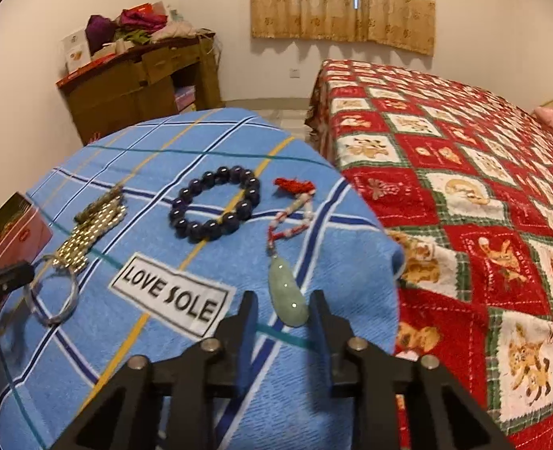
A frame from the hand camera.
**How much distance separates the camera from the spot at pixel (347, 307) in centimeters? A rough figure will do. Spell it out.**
eleven centimetres

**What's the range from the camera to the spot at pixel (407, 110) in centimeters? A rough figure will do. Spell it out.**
thirty-seven centimetres

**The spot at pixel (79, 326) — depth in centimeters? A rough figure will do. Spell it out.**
twelve centimetres

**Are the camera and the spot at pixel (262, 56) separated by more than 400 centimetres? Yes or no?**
no

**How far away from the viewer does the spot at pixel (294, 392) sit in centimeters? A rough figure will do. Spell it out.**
nine centimetres

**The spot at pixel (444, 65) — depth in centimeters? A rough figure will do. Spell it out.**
one hundred forty-three centimetres

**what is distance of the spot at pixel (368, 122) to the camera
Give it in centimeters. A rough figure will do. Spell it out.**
thirty-four centimetres

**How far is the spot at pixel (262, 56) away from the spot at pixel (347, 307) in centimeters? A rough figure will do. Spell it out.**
two hundred eighteen centimetres

